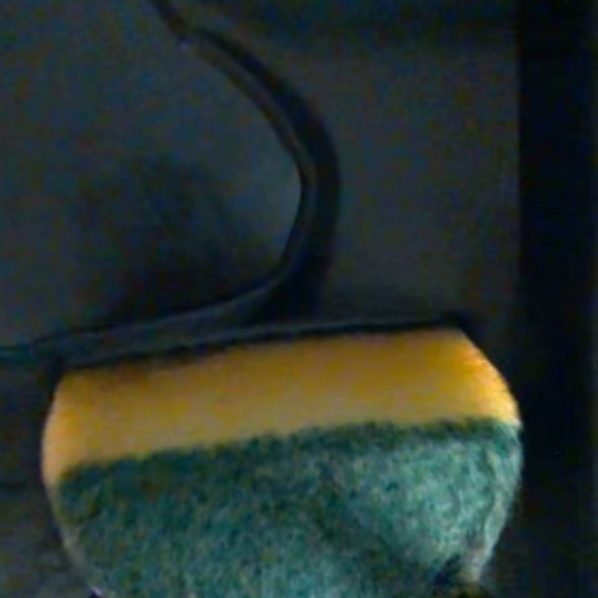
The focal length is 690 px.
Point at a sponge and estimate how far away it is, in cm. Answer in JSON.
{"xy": [280, 476], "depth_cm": 7.3}
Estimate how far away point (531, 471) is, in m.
0.114
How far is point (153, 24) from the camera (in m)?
0.092
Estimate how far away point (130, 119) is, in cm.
9.4
